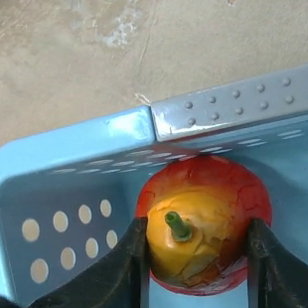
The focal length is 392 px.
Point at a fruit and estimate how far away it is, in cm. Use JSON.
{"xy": [203, 205], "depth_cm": 12.6}
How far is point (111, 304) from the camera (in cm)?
7.2
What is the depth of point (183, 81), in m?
0.188
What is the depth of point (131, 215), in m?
0.196
